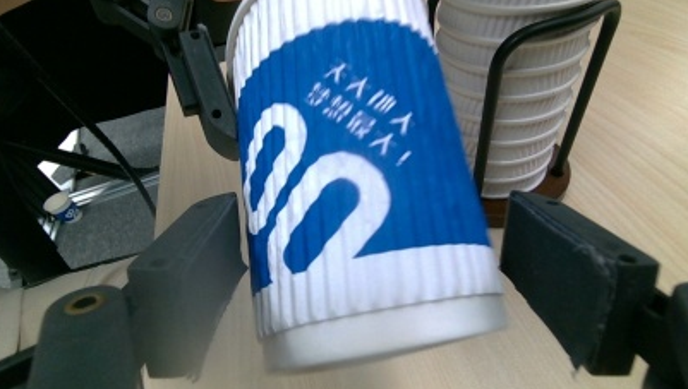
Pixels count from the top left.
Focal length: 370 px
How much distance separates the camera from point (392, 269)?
6.9 cm
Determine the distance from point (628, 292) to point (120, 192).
152.2 cm
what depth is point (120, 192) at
132.5 cm
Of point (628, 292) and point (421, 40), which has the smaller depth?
Point (628, 292)
